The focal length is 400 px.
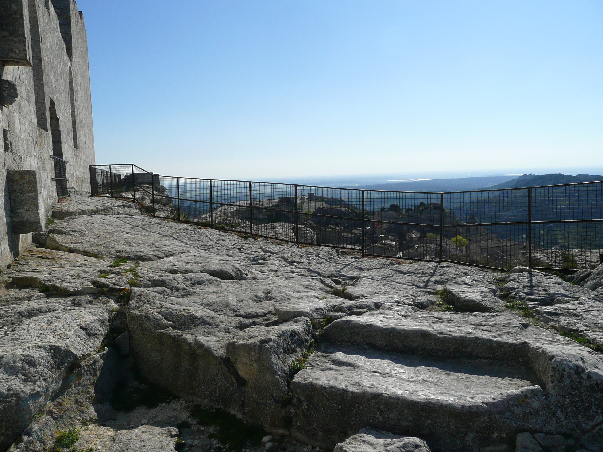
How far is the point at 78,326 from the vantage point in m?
4.19

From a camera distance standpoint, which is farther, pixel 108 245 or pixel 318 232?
pixel 318 232

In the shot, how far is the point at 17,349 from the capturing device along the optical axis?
352 cm

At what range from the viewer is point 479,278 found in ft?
20.9

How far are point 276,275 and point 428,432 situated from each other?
3899 mm

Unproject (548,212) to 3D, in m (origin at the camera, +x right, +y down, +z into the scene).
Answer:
(4.42, -0.24, 7.11)

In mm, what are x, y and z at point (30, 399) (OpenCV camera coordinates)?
(-2227, 1426, 3331)

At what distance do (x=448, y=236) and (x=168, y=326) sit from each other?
21.3 feet

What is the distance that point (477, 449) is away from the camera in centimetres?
317

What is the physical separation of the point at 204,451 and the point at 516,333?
3268mm

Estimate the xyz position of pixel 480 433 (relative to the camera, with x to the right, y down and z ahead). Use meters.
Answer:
(1.43, 1.65, 3.17)

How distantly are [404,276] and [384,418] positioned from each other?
12.2ft

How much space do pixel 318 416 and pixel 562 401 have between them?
2.02 metres

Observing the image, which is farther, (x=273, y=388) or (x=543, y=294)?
(x=543, y=294)

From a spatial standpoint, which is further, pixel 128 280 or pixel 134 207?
pixel 134 207

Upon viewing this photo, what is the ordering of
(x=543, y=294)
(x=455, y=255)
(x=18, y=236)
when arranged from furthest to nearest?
1. (x=455, y=255)
2. (x=18, y=236)
3. (x=543, y=294)

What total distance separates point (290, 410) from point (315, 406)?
0.82 feet

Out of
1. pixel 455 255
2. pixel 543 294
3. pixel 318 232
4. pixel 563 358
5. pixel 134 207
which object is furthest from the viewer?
pixel 134 207

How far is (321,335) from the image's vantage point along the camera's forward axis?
14.8 ft

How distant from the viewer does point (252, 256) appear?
8.12 meters

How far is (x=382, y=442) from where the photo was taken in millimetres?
3122

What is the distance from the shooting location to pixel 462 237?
9.94m

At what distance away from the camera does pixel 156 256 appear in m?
7.37
